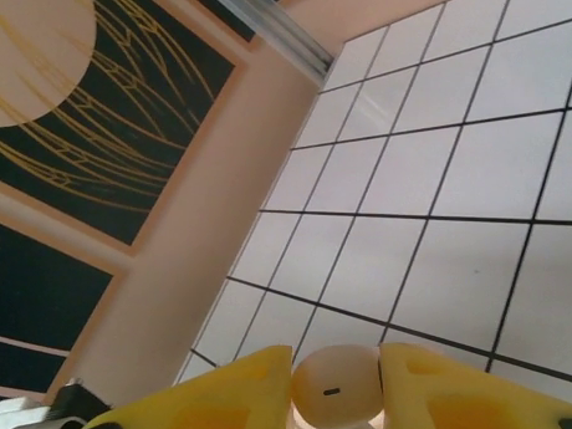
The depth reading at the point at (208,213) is 72.9 cm.
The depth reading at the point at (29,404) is 17.9 cm.
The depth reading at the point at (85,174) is 64.6 cm.
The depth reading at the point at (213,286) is 73.0 cm.
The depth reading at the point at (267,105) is 77.7 cm.
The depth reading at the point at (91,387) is 65.4 cm.
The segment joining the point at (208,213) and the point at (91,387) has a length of 27.0 cm.
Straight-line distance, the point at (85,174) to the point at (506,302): 52.9 cm.
